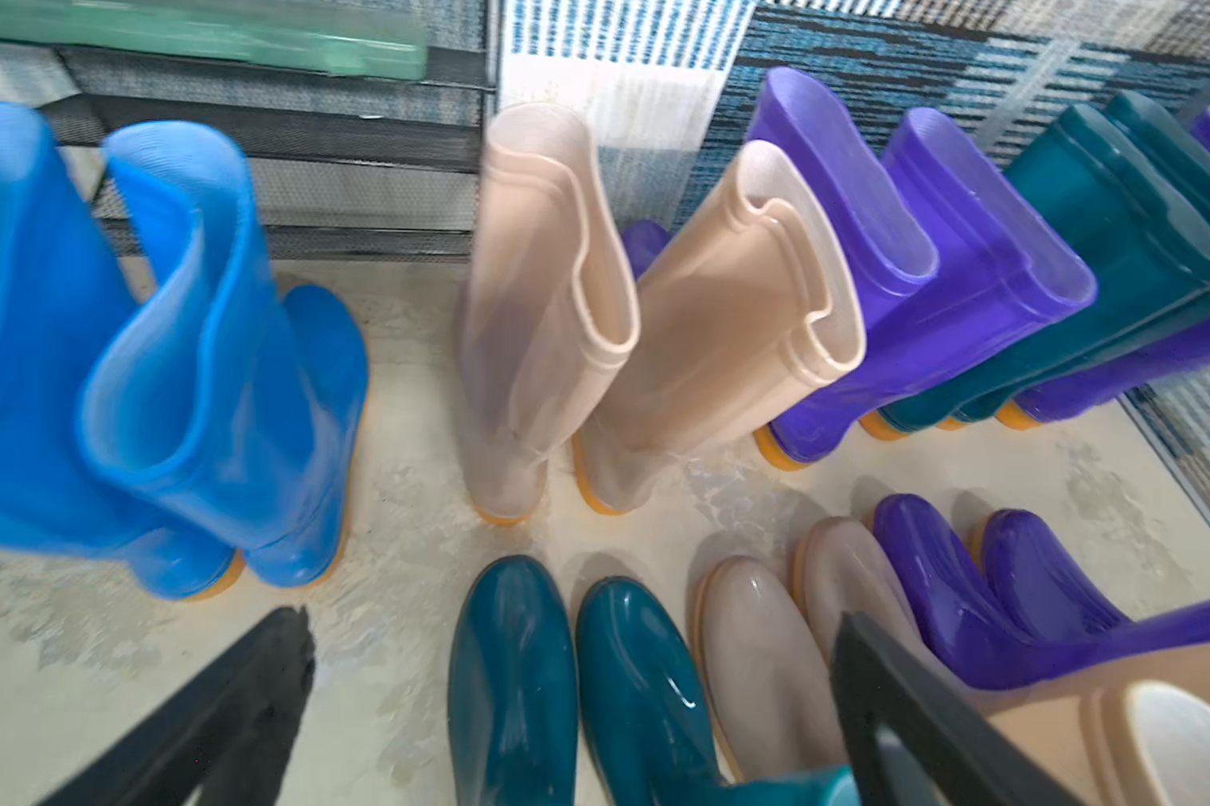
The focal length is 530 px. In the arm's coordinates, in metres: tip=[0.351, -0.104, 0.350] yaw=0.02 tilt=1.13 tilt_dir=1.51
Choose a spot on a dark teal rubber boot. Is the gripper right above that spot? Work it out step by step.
Dark teal rubber boot: pixel (512, 695)
Spot straight below the gripper: (496, 731)
Error right in the image ≈ 0.008 m
Error up in the image ≈ 0.017 m
Image right, in the arm's axes = (cos(yaw), sin(yaw)) = (cos(0.02), sin(0.02)) = (1.000, 0.020)
Image up, in the arm's axes = (-sin(yaw), cos(yaw)) = (-0.020, 1.000)
Move = error right × image right + error up × image up = 0.008 × (1.000, 0.020) + 0.017 × (-0.020, 1.000) = (0.008, 0.017) m
Goal = tip + move = (0.351, -0.104) + (0.008, 0.017) = (0.359, -0.087) m
Distance to move = √(0.008² + 0.017²) = 0.019 m
Lined up (within 0.02 m)? 0.019 < 0.02, so yes
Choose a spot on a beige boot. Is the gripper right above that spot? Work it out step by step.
Beige boot: pixel (532, 264)
Spot straight below the gripper: (496, 731)
Error right in the image ≈ -0.005 m, after correcting for the viewing angle (in raw pixels, the point is right of the landing spot)
Error up in the image ≈ 0.192 m
Image right, in the arm's axes = (cos(yaw), sin(yaw)) = (cos(0.02), sin(0.02)) = (1.000, 0.020)
Image up, in the arm's axes = (-sin(yaw), cos(yaw)) = (-0.020, 1.000)
Move = error right × image right + error up × image up = -0.005 × (1.000, 0.020) + 0.192 × (-0.020, 1.000) = (-0.009, 0.192) m
Goal = tip + move = (0.351, -0.104) + (-0.009, 0.192) = (0.342, 0.088) m
Distance to move = √((-0.009)² + 0.192²) = 0.192 m
Lined up (within 0.02 m)? 0.192 ≥ 0.02, so no
